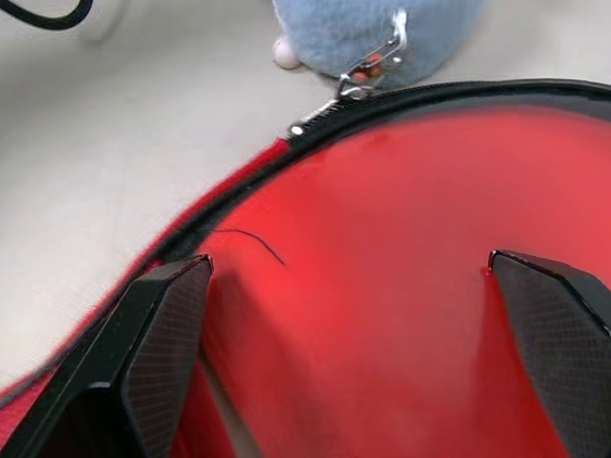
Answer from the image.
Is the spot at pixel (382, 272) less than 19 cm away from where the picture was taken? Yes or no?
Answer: yes
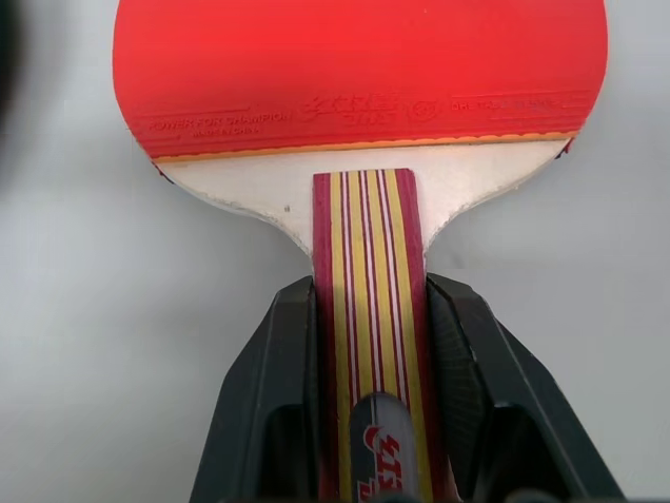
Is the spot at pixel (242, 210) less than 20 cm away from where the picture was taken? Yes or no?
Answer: yes
